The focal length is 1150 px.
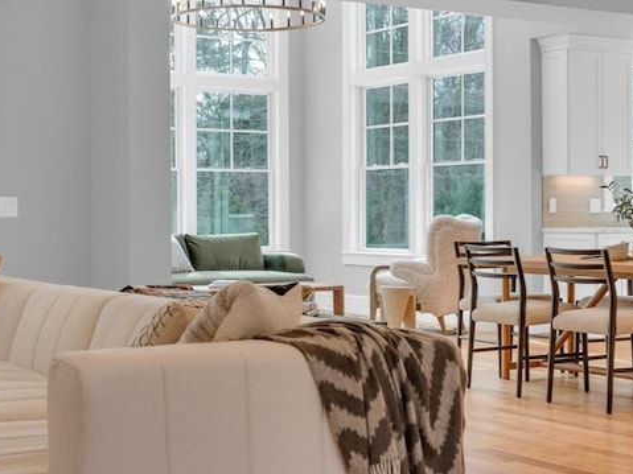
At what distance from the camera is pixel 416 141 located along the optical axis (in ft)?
35.1

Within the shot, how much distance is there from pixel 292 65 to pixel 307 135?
2.41ft

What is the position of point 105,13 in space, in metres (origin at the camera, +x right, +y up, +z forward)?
(-1.23, 1.29, 6.65)

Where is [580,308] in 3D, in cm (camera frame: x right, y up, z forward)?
(158, -43, 691)

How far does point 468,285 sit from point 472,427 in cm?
378

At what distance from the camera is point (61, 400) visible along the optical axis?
261 centimetres

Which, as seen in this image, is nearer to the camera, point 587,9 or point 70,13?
point 70,13

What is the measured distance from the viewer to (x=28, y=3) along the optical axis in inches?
263

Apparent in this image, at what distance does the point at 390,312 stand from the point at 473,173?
221 cm

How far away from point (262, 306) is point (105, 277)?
12.4 ft

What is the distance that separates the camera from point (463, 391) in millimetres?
3358

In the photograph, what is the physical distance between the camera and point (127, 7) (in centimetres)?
640

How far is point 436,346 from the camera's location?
3.31m

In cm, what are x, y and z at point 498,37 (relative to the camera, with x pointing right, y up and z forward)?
(152, 167, 963)

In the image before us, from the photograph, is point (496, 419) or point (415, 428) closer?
point (415, 428)

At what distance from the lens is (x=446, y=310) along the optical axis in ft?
30.0

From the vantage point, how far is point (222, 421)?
2827 millimetres

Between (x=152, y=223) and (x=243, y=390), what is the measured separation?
375cm

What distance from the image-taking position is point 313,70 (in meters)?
11.8

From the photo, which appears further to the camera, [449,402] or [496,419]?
[496,419]

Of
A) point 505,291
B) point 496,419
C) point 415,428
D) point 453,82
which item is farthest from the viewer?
point 453,82

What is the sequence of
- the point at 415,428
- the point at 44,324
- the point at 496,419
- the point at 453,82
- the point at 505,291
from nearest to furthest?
the point at 415,428 → the point at 44,324 → the point at 496,419 → the point at 505,291 → the point at 453,82

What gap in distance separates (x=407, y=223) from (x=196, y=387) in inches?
325
